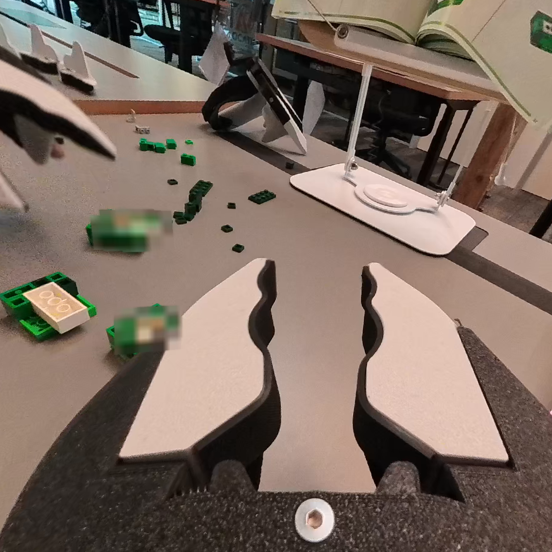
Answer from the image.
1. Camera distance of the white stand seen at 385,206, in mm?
411 millimetres
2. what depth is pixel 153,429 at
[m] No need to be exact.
0.07 metres
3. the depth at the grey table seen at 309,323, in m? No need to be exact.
0.24 metres
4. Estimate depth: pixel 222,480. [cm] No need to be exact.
6 centimetres
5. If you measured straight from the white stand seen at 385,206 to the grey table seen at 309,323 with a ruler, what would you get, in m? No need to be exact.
0.24 metres
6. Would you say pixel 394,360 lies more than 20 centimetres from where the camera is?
no
